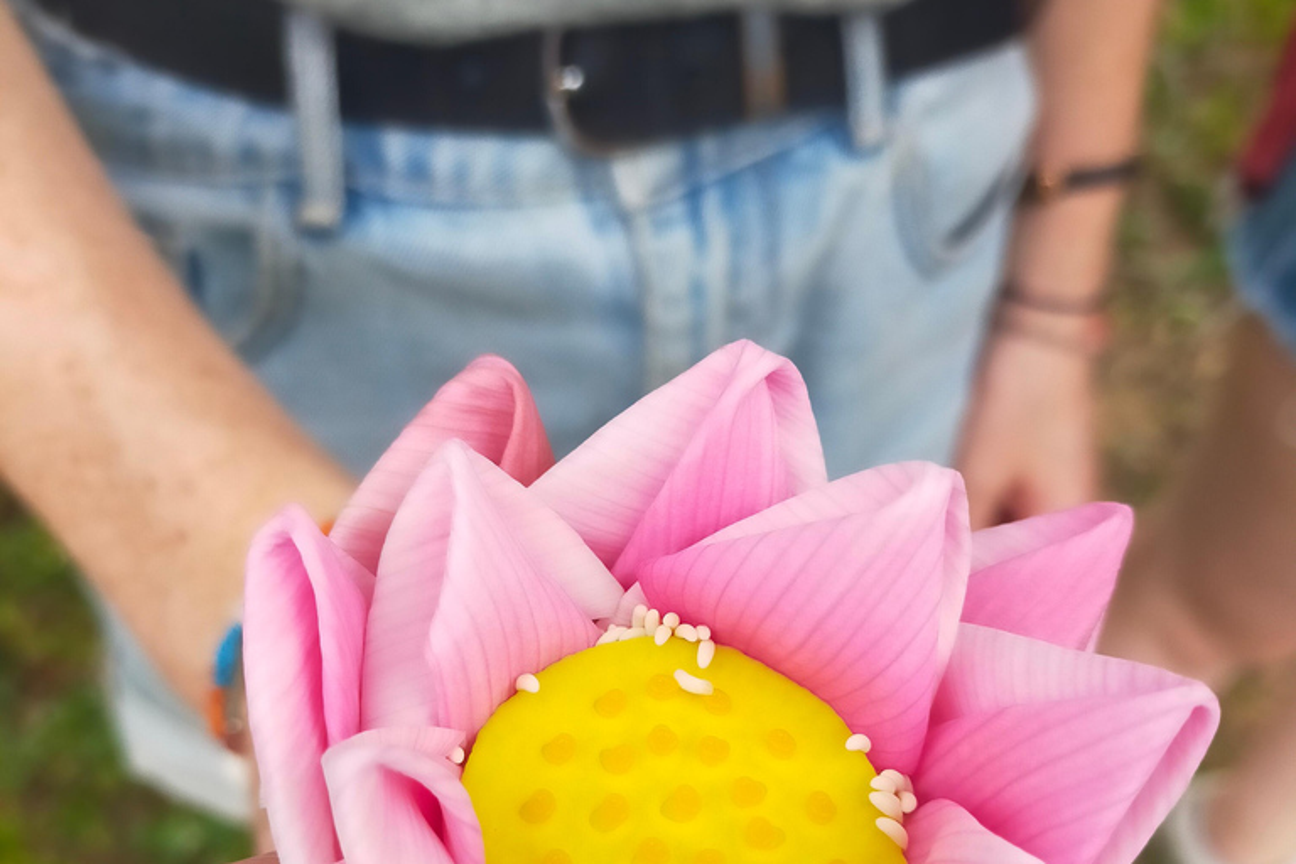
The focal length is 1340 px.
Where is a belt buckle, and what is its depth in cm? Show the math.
Location: (562, 97)
Opposite edges: (545, 31), (586, 154)
Apparent span = sqrt((586 - 545)**2 + (154 - 31)**2) = 130 px
Physical span ~ 3.8 cm
Distance from the camera = focal length * physical span / apparent span = 1340 * 3.8 / 130 = 39.2 cm
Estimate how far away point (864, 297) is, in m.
0.478
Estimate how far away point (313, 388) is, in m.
0.481
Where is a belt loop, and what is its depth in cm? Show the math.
Location: (316, 118)
Opposite edges: (306, 12), (326, 230)
Apparent span = sqrt((326 - 306)**2 + (230 - 12)**2) = 219 px
Physical span ~ 6.4 cm
Distance from the camera = focal length * physical span / apparent span = 1340 * 6.4 / 219 = 39.2 cm
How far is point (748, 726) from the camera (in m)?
0.238
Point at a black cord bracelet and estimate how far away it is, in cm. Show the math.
Location: (1079, 179)
Opposite edges: (1021, 193), (1141, 166)
Apparent span = sqrt((1141 - 1021)**2 + (193 - 166)**2) = 123 px
Physical span ~ 5.1 cm
Distance from the camera = focal length * physical span / apparent span = 1340 * 5.1 / 123 = 55.6 cm
